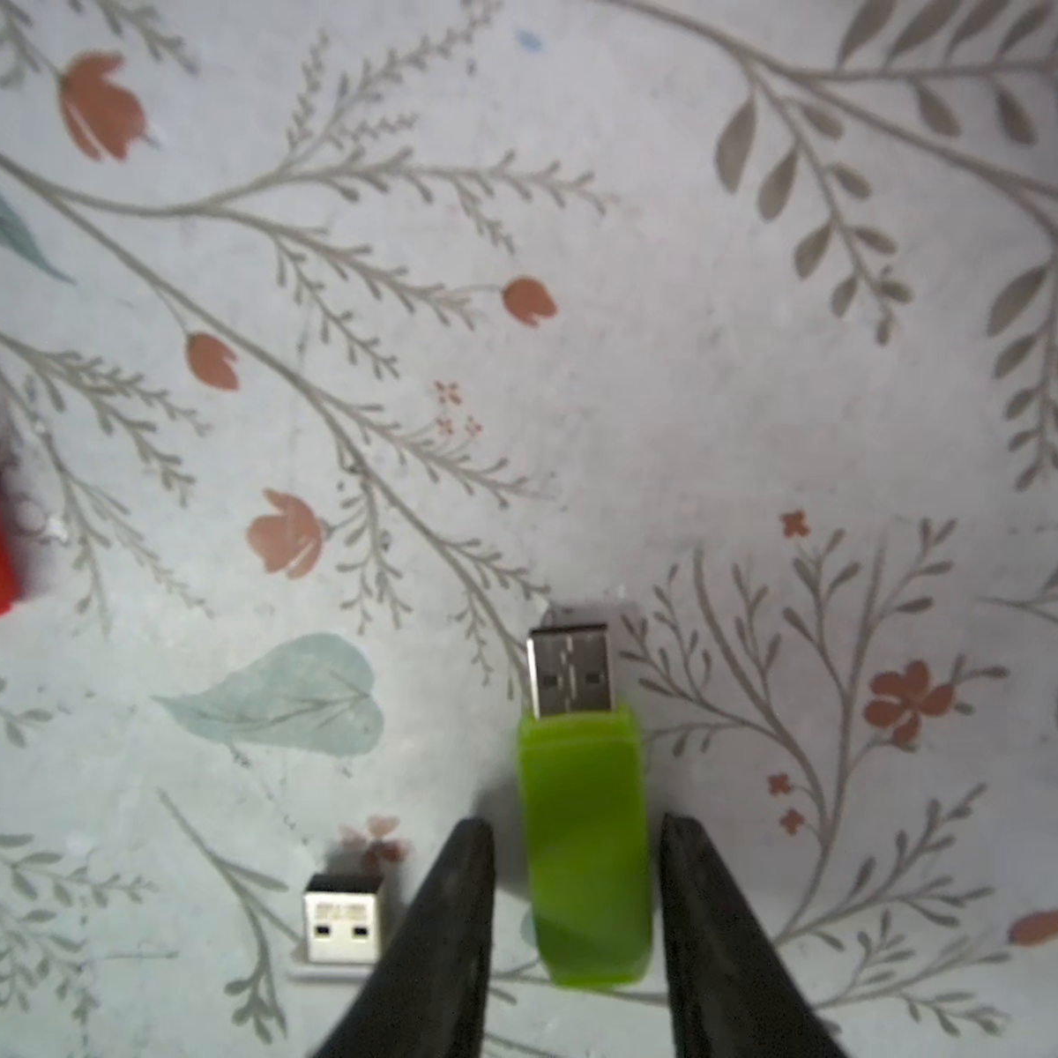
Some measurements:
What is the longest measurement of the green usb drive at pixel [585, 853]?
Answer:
roughly 5.5 cm
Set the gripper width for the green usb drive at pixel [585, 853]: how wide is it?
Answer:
roughly 1.8 cm
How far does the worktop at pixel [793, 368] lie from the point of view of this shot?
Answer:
roughly 8.2 cm
